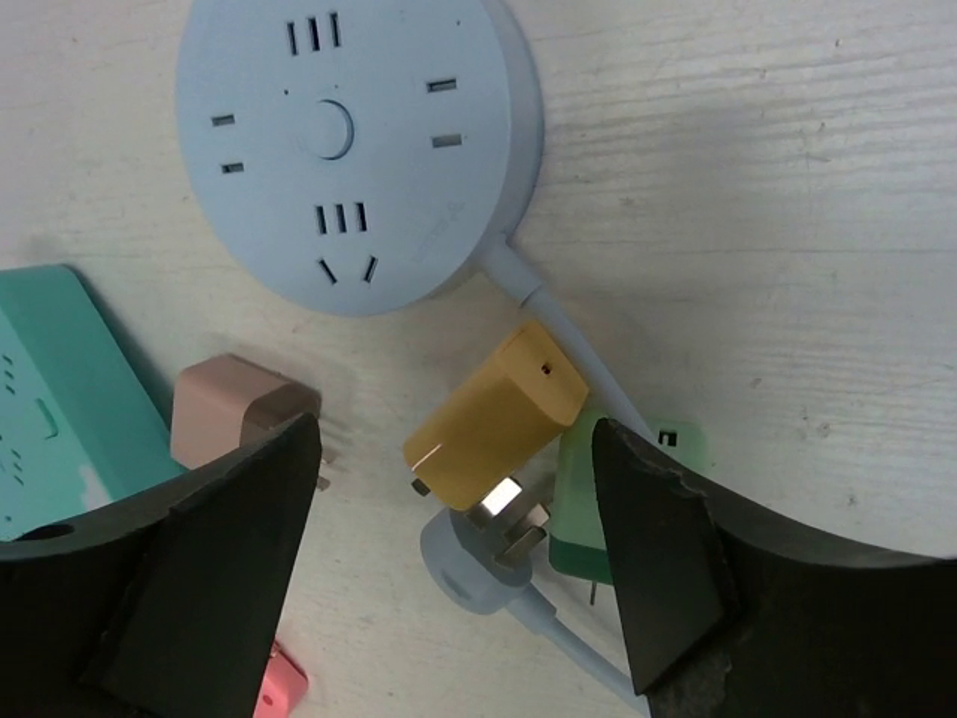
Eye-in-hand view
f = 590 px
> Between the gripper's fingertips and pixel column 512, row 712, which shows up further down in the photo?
pixel column 512, row 712
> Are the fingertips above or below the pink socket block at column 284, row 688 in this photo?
above
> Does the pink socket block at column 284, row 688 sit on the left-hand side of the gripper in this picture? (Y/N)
Y
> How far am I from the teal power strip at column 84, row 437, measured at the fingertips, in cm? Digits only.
14.4
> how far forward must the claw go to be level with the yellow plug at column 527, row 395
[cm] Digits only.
0.6
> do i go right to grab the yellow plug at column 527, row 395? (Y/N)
Y
